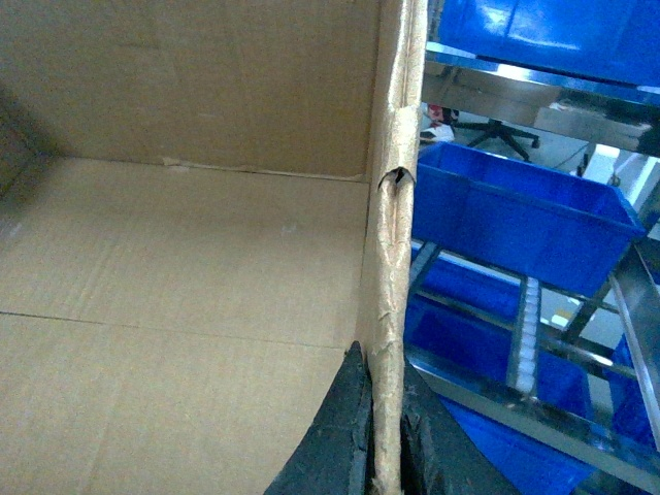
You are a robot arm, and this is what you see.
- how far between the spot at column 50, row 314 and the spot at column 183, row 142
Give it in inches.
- Approx. 6.0 in.
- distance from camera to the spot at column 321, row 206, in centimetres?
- Approx. 32.4 cm.
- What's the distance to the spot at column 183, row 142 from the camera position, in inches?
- Approx. 12.6 in.
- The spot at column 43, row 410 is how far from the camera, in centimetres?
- Approx. 24.2 cm.
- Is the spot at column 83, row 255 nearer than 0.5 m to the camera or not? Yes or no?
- Yes.
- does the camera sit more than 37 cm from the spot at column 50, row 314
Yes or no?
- No.
